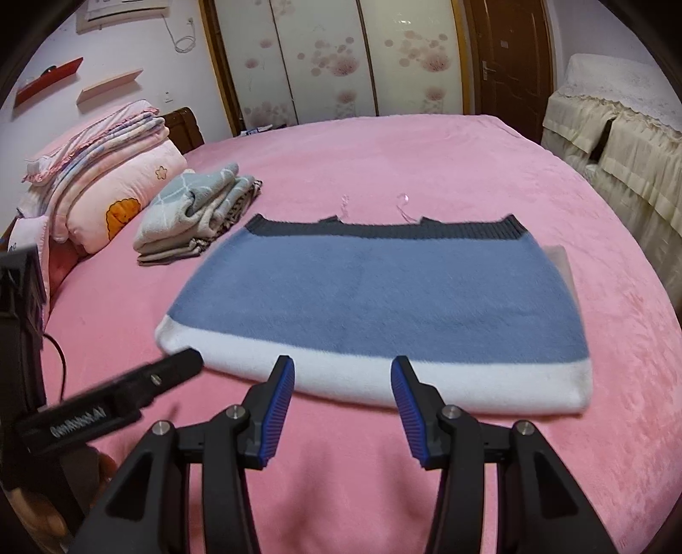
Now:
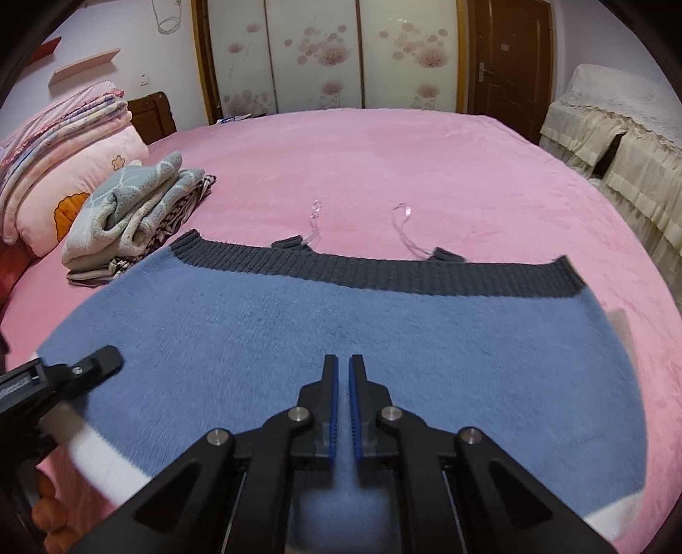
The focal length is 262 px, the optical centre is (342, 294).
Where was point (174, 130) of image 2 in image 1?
[202, 143]
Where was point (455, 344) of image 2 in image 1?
[428, 259]
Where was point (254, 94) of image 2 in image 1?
[273, 106]
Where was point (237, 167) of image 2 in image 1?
[277, 174]
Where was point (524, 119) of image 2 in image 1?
[531, 113]
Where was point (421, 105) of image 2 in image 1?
[430, 107]
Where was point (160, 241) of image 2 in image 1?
[227, 227]
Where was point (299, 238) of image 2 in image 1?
[336, 216]
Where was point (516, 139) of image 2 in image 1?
[510, 134]
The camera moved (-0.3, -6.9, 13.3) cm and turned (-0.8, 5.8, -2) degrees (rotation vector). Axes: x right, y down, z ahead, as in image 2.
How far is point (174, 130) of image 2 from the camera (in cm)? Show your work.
Match in image 1: (202, 143)
Lens distortion: too large to triangulate
Depth: about 128.9 cm
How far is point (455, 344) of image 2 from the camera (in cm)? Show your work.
Match in image 1: (428, 259)
Lens distortion: too large to triangulate
Depth: about 14.6 cm
